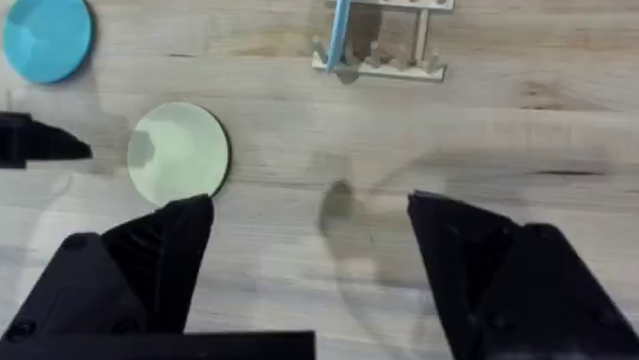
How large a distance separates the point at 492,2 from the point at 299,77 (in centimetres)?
20.0

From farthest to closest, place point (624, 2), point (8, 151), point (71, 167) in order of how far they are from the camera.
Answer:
point (71, 167), point (624, 2), point (8, 151)

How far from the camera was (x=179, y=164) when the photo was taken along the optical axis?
0.462 metres

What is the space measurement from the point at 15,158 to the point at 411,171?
33.4cm

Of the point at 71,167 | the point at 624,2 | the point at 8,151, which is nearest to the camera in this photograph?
the point at 8,151

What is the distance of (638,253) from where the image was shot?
0.393m

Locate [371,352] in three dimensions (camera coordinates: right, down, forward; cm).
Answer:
(5.1, 17.0, 42.9)

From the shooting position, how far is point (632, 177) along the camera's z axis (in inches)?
15.54

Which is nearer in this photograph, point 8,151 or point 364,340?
point 8,151

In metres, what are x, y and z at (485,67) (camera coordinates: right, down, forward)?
(0.159, -0.108, 0.415)

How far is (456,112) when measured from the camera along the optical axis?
1.374 ft

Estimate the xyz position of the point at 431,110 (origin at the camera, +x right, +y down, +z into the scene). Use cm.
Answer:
(10.9, -6.9, 42.3)

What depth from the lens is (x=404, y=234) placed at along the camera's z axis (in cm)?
42.5

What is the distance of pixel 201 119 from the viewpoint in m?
0.459

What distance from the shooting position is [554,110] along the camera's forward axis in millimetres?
405

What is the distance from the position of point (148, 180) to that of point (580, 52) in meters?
0.450

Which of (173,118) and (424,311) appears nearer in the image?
(424,311)

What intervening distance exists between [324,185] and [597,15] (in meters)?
0.299

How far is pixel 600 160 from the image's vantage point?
399 mm

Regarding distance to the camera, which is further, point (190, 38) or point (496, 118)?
point (190, 38)

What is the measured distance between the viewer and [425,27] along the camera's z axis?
41.8cm

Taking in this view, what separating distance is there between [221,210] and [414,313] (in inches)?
8.70
